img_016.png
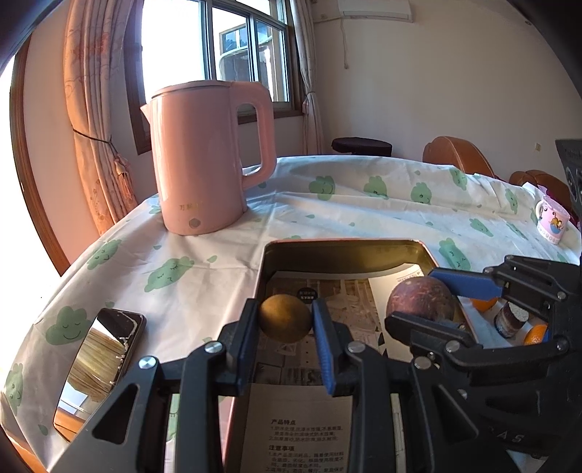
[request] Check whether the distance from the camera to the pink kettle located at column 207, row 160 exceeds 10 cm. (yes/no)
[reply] Yes
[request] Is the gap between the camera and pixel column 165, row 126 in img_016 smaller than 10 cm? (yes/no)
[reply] No
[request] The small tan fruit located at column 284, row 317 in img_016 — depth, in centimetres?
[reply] 10.3
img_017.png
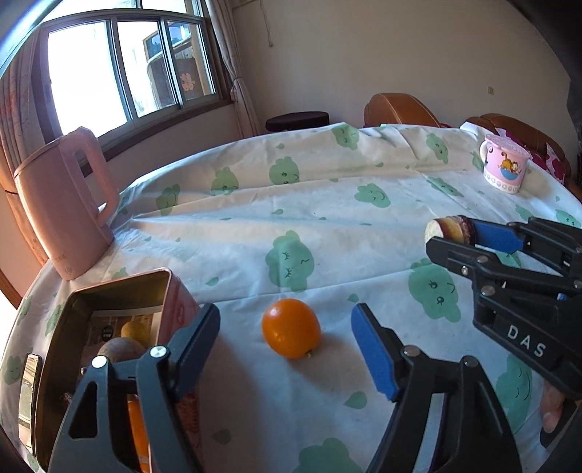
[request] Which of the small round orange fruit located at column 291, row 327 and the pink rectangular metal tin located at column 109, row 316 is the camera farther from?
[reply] pink rectangular metal tin
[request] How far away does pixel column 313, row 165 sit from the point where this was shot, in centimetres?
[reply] 31.1
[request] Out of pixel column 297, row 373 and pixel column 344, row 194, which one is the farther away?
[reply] pixel column 344, row 194
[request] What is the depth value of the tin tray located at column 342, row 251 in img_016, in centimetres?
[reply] 20.0
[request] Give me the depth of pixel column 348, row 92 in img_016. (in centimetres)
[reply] 191.1
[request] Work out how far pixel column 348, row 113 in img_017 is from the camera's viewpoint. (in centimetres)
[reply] 196.3
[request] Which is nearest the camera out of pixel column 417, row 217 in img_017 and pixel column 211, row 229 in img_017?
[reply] pixel column 417, row 217 in img_017
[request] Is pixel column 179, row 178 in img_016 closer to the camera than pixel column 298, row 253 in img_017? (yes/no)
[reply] No
